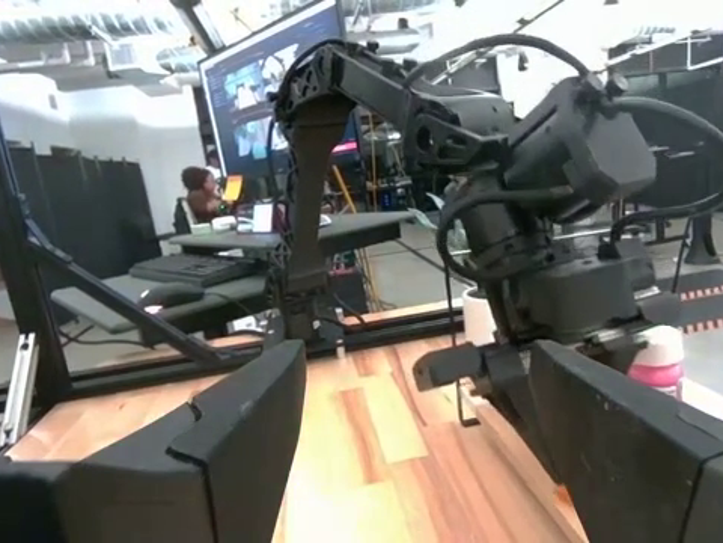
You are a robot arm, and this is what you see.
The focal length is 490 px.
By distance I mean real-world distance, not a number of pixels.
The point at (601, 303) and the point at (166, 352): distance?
73 cm.
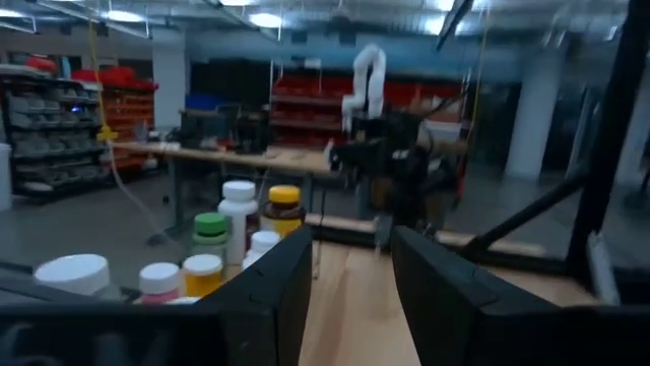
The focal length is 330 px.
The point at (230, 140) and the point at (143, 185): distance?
165 cm.
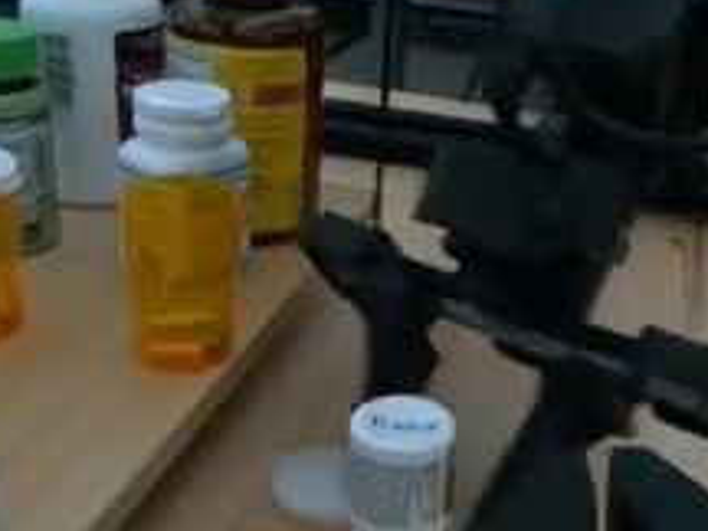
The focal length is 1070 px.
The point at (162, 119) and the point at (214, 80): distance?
5 cm.
